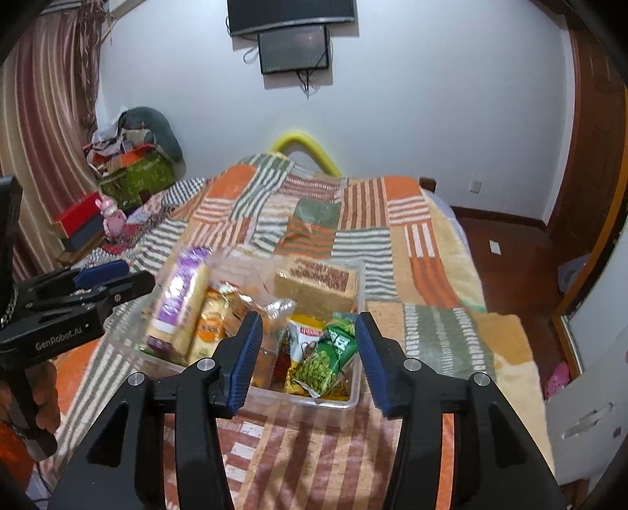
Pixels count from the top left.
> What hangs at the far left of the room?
It is a striped curtain.
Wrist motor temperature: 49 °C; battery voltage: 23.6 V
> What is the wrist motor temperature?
The wrist motor temperature is 49 °C.
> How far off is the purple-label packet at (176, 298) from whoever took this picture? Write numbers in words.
twenty centimetres
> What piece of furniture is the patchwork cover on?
Bed
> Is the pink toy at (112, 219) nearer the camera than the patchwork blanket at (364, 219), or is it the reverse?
the patchwork blanket
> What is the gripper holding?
Nothing, its jaws look empty
